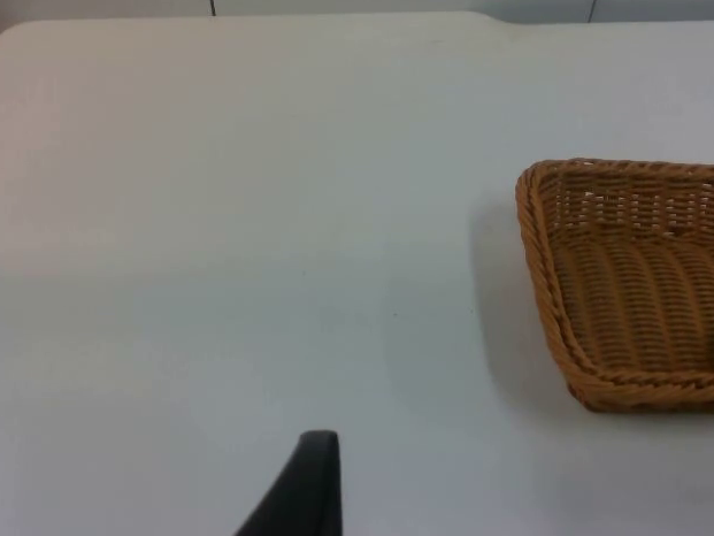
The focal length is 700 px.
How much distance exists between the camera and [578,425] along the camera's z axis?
17.07 inches

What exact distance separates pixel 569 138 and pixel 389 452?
0.35 meters

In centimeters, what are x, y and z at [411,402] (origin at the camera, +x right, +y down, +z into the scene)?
(3.4, 8.4, 44.2)

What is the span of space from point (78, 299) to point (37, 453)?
0.12 metres

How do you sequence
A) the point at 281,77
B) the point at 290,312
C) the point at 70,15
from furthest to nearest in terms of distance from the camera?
1. the point at 70,15
2. the point at 281,77
3. the point at 290,312

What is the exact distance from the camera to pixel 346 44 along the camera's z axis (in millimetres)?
723

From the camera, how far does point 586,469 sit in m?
0.41

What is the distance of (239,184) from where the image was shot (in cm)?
57.6

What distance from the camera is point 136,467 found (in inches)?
16.15

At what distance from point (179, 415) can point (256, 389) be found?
4.9cm

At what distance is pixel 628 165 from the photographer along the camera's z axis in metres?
0.51

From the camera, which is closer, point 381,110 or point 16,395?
point 16,395

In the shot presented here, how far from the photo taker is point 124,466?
1.347 ft

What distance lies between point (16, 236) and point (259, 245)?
0.18 meters

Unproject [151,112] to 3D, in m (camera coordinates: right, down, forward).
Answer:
(-0.185, -0.140, 0.640)

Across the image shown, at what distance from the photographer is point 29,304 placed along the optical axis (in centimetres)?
49.0

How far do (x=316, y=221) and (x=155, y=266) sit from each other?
125mm

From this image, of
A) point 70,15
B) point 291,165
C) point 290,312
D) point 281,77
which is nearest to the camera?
point 290,312

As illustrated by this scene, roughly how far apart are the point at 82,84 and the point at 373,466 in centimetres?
46.5

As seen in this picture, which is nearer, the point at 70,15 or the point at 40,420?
the point at 40,420

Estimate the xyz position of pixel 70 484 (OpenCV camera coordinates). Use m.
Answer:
(-0.163, 0.123, 0.403)

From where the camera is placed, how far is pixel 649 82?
2.244ft

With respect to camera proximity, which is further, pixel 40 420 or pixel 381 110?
pixel 381 110
